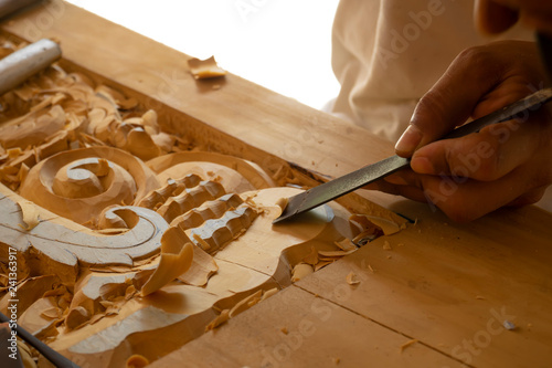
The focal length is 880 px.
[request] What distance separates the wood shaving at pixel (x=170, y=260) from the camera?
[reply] ~45.0cm
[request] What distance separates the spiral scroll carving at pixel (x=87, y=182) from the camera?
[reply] ~53.7cm
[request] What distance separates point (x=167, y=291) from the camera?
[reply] ~46.3cm
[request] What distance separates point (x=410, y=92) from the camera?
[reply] ~63.6cm
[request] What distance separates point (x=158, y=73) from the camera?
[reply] ~66.0cm
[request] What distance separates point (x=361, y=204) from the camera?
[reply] ~54.7cm
